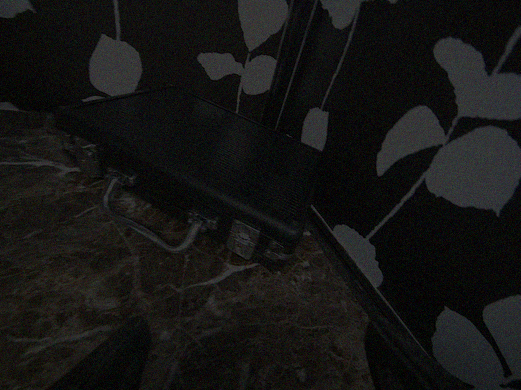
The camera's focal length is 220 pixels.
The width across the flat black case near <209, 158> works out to 0.290 m.
